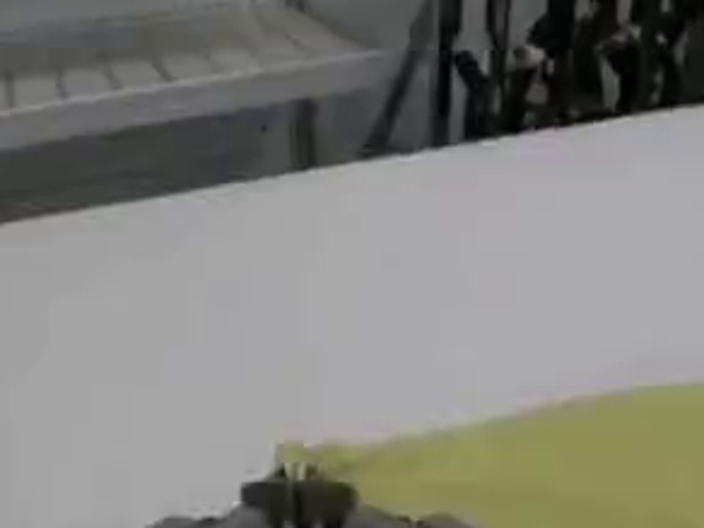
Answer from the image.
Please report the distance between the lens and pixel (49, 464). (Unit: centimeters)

24.5

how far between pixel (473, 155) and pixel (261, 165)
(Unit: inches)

33.0

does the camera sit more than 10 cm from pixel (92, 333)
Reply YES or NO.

YES

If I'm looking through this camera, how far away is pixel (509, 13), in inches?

42.0

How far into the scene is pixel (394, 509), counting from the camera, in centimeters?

22.7

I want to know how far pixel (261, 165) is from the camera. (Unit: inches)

50.4

